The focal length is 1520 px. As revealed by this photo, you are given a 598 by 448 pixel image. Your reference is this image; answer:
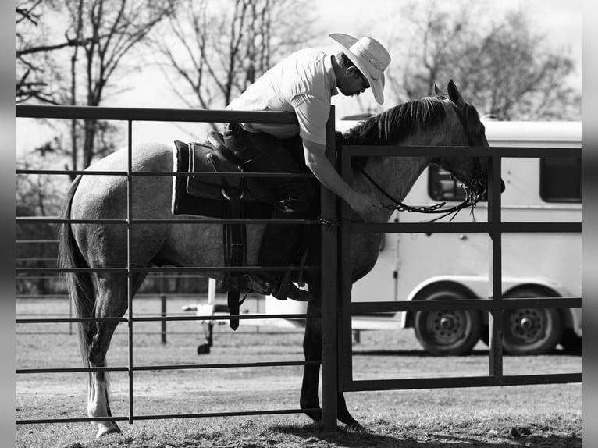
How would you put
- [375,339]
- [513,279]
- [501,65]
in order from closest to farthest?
[513,279], [375,339], [501,65]

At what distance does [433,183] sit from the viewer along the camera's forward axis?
21453mm

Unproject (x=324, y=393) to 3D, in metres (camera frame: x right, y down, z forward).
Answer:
(0.14, 0.94, 8.40)

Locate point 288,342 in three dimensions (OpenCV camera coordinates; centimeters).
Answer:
(-17, 188, 2412)

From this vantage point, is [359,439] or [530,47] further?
[530,47]

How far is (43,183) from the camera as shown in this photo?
115 ft

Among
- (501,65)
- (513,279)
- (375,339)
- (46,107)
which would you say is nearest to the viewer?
(46,107)

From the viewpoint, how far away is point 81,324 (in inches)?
352

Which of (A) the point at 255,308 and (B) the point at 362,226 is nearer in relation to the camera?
(B) the point at 362,226

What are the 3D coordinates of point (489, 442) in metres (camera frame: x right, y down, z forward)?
(1.06, 1.22, 8.46)

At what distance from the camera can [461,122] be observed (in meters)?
9.61

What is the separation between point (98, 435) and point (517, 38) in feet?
149

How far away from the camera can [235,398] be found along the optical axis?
44.8 feet

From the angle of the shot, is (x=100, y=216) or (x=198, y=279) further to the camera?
(x=198, y=279)

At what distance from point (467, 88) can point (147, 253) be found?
42.2 metres

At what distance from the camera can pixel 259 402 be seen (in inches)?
513

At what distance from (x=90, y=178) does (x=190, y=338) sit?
1640 cm

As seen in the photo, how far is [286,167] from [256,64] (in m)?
33.0

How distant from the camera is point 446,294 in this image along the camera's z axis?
20.8 metres

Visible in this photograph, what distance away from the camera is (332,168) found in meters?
8.16

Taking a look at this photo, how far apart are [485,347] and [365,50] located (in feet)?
52.2

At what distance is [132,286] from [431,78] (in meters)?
41.3

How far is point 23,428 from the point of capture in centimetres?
934
